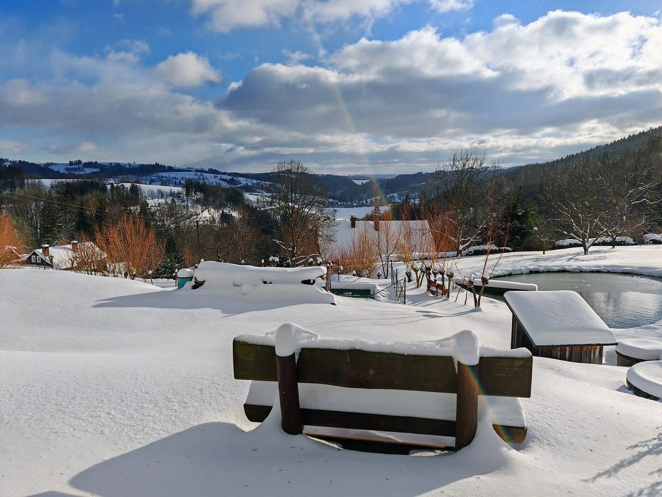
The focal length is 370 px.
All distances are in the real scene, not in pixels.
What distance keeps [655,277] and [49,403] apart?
25.7 metres

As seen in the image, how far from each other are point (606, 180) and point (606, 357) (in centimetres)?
3230

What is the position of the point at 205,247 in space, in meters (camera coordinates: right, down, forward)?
(-12.61, -0.13, 37.06)

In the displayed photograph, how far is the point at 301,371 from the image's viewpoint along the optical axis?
84.3 inches

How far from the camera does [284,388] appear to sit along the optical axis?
217 centimetres

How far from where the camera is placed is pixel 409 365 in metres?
2.03

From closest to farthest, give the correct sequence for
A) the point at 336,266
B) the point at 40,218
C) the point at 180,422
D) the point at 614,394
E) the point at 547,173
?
the point at 180,422 < the point at 614,394 < the point at 336,266 < the point at 40,218 < the point at 547,173

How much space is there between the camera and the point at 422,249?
63.6 feet

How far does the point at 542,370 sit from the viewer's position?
430 cm

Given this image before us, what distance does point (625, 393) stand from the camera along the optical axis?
404 cm

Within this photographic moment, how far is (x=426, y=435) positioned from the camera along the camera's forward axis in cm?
220

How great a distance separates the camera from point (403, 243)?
62.6 ft

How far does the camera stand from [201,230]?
41844 millimetres

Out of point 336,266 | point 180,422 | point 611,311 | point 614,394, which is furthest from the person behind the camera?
point 336,266

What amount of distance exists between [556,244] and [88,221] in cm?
5063

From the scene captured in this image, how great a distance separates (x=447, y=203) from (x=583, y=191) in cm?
1163

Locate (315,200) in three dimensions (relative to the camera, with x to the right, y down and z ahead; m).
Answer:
(-1.05, -3.23, 24.59)

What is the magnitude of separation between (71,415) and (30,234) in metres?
50.4

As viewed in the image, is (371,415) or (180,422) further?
(180,422)

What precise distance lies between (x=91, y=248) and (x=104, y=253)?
31.0 inches

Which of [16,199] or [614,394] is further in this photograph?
[16,199]

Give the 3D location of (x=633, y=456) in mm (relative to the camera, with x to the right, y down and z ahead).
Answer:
(1816, 1247, 2215)

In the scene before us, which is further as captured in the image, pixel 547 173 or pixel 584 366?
pixel 547 173
